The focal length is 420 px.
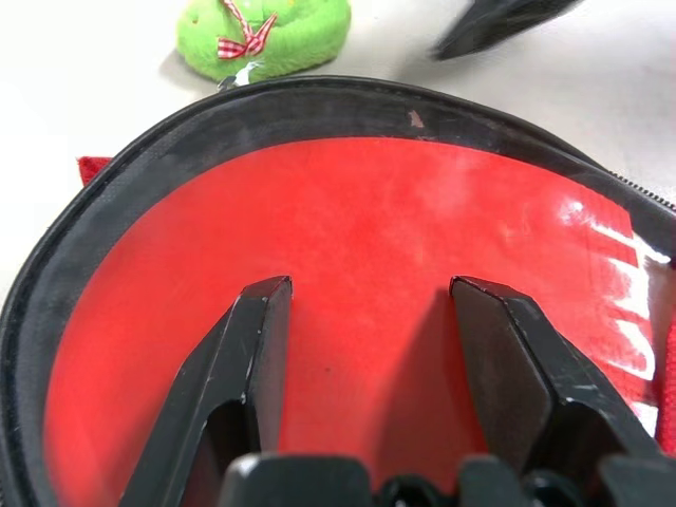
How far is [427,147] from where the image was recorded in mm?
140

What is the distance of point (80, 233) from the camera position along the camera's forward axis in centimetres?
11.9

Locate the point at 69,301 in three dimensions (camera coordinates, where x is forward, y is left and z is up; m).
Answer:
(0.113, 0.073, -0.012)

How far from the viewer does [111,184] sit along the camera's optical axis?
12.7 cm

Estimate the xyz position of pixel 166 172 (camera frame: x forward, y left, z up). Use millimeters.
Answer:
(133, 54, 27)

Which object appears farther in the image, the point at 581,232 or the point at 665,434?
the point at 581,232

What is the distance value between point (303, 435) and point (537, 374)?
5.2cm

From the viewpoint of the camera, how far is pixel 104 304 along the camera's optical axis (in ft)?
0.369

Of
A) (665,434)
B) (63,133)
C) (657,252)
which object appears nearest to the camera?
(665,434)

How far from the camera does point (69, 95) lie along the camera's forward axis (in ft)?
0.564

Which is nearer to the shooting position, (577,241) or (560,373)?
(560,373)

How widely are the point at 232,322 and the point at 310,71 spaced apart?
14.4cm

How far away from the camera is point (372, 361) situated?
0.330 feet

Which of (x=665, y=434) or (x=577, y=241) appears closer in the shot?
(x=665, y=434)

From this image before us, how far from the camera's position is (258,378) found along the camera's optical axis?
0.218 ft

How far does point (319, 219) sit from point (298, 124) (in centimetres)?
4.0

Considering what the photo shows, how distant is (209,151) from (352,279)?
0.067 metres

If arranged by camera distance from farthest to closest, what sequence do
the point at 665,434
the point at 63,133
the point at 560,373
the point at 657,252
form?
the point at 63,133, the point at 657,252, the point at 665,434, the point at 560,373

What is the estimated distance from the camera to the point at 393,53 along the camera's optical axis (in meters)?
0.184

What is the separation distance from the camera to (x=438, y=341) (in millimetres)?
104

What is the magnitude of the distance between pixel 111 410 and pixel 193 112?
95 mm

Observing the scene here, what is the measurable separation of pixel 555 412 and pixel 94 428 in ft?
0.314

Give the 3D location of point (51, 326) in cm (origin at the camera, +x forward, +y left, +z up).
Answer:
(10.9, 7.5, -1.8)
